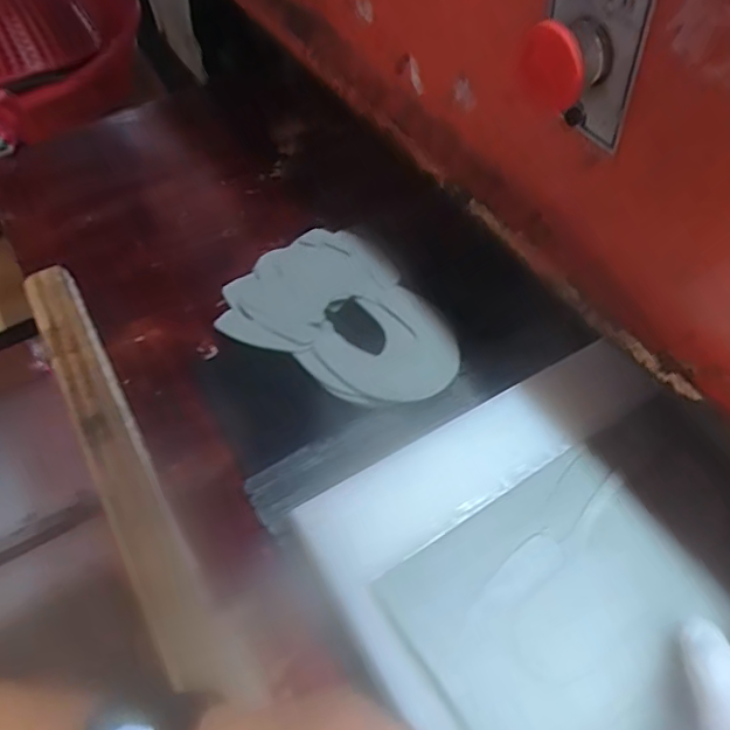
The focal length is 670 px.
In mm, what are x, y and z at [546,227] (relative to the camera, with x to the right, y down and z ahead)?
(109, -83, 399)

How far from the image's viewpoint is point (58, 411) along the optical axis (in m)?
1.19

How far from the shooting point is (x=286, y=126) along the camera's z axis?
697 mm

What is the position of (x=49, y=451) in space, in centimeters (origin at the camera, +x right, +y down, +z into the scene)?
(-56.6, 15.6, 120.6)

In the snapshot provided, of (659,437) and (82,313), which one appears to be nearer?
(659,437)

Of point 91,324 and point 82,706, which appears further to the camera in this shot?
point 91,324

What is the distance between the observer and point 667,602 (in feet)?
1.13

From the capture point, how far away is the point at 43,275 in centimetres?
57.0

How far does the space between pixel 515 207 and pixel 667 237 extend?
0.352 feet

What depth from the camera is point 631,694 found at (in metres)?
0.32

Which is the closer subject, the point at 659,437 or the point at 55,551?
the point at 659,437

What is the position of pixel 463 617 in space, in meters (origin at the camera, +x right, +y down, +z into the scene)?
(0.053, 0.136, 0.354)

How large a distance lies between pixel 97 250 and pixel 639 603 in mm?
544

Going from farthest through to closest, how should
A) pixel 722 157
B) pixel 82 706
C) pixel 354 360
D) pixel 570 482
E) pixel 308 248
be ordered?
pixel 308 248 > pixel 354 360 > pixel 570 482 > pixel 82 706 > pixel 722 157

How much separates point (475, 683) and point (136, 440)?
0.28m

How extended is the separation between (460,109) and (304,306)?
0.603ft

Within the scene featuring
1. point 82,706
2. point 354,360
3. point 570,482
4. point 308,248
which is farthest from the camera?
point 308,248

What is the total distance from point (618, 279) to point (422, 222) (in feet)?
0.96

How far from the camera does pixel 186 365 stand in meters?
0.54

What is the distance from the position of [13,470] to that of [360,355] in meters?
0.98

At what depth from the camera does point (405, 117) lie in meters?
0.48

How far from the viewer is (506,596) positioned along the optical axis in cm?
35.8

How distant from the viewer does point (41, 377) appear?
1179 mm
